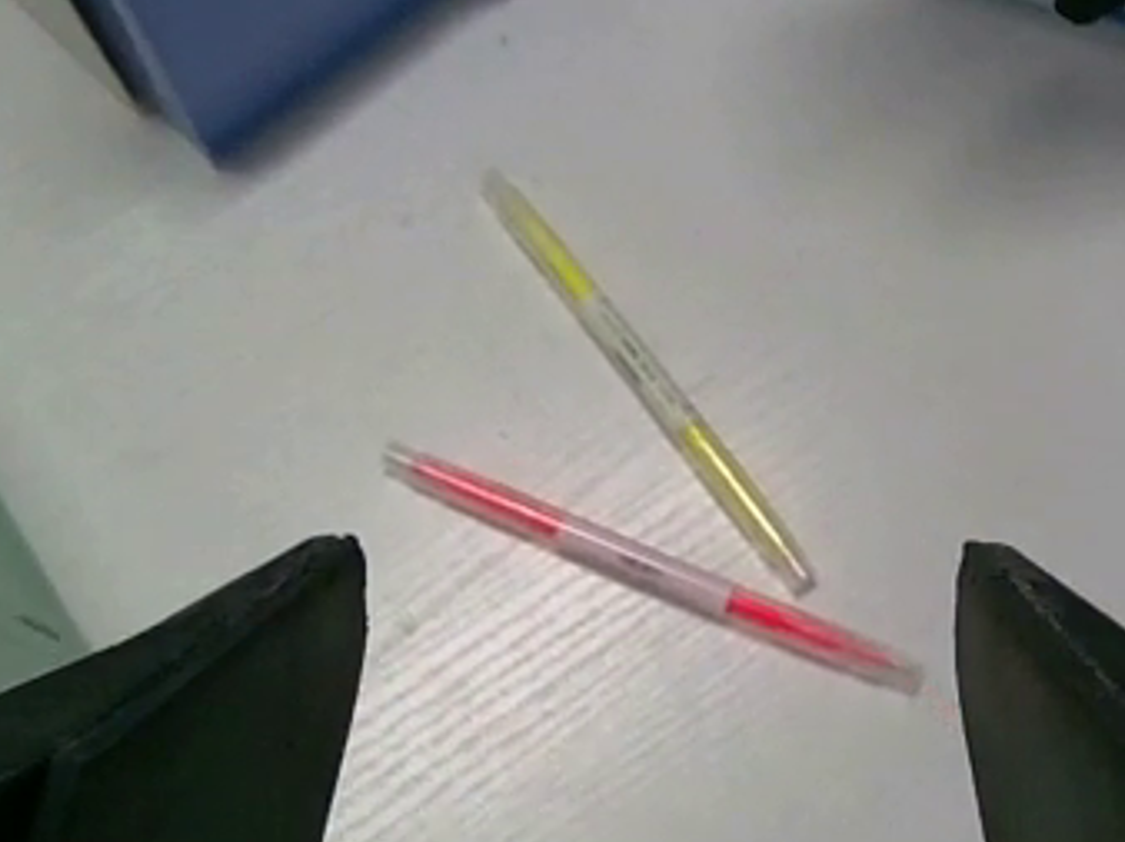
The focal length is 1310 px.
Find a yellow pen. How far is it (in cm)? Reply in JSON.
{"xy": [683, 427], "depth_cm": 36.4}
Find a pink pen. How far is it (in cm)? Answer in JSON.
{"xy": [494, 504], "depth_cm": 35.1}
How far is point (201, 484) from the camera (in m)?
0.354
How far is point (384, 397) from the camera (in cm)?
36.6
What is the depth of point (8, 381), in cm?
36.3
